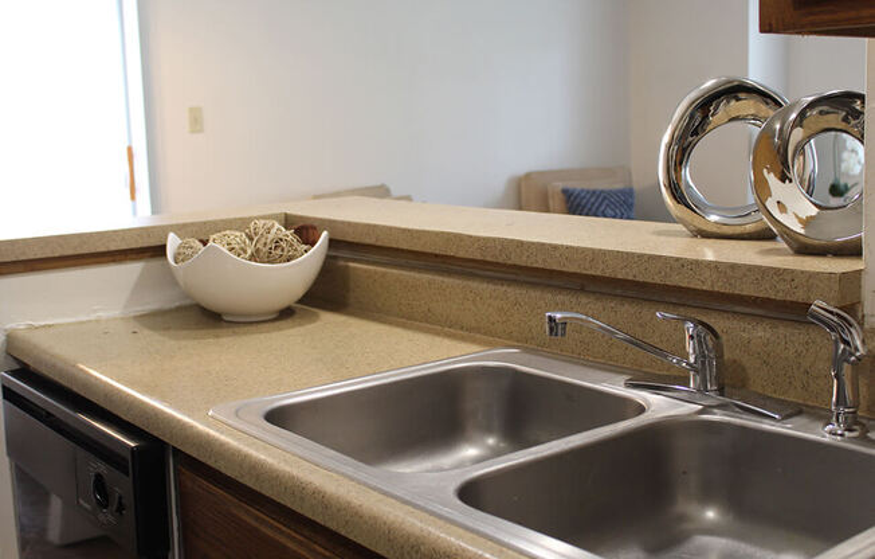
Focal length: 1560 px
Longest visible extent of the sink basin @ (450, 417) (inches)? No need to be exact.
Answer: Roughly 18 inches.
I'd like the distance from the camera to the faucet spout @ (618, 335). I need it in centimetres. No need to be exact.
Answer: Roughly 178 centimetres.
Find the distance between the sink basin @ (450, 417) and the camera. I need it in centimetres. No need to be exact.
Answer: Roughly 192 centimetres.
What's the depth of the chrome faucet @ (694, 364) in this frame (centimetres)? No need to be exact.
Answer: Roughly 173 centimetres.
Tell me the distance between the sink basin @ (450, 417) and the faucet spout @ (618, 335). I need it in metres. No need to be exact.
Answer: Roughly 0.26 metres.
